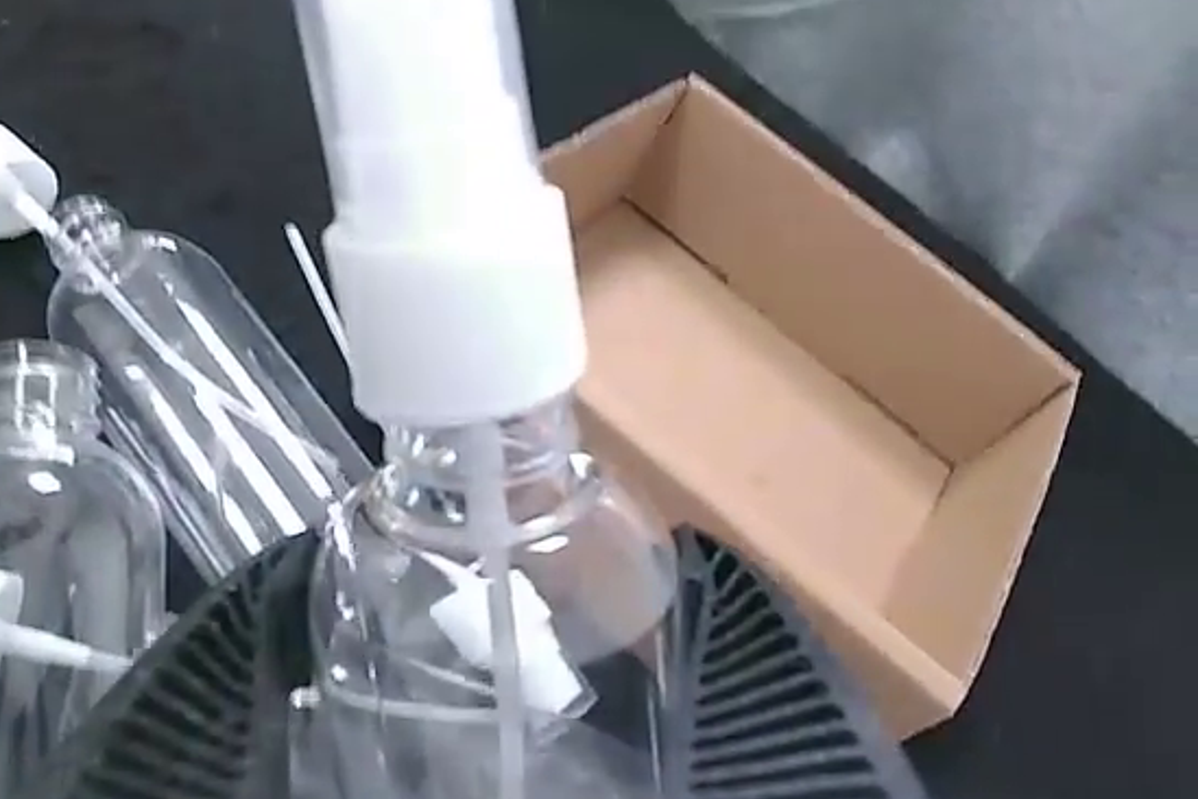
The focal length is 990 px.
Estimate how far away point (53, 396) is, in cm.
16.6
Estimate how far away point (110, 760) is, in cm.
8.7
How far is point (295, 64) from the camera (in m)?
0.343
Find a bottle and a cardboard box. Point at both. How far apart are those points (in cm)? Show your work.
Bottle: at (27, 498), depth ≈ 15.8 cm
Cardboard box: at (801, 385), depth ≈ 32.3 cm
Offset across the image ≈ 17.7 cm
Depth offset = 32.3 − 15.8 = 16.5 cm
Total distance = √(offset across the image² + depth offset²) = √(17.7² + 16.5²) = 24.2 cm
